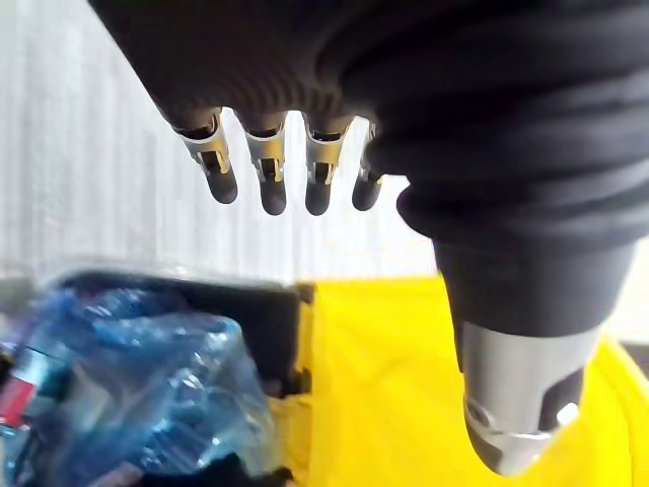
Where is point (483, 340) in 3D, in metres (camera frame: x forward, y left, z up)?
(0.070, -0.035, -0.020)

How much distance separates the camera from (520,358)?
0.067 meters

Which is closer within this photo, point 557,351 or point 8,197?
point 557,351

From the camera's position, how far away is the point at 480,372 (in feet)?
0.247

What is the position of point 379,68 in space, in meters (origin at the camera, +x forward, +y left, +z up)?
(0.055, -0.008, 0.033)

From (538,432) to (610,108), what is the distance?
0.255ft

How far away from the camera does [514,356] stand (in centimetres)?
6.7

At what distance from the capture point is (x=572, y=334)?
62 mm

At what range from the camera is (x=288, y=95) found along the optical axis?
0.075m

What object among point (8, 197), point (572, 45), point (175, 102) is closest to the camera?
point (572, 45)

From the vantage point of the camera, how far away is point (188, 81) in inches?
3.00

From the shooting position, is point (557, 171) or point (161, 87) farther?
point (161, 87)

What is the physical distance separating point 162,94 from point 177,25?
26 mm

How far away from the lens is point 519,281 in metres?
0.059

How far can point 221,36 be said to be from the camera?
0.062 meters

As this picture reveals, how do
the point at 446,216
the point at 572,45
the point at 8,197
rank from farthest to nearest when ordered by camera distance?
the point at 8,197, the point at 446,216, the point at 572,45

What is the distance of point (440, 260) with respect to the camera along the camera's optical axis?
75 millimetres

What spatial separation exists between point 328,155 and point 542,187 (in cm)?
11.1

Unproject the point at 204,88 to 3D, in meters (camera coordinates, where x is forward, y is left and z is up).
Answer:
(0.078, 0.033, 0.042)

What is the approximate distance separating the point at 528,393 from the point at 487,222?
0.148 feet

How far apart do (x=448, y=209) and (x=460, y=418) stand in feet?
0.694

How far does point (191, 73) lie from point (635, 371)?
0.225 meters

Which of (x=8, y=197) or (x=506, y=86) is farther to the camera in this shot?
(x=8, y=197)
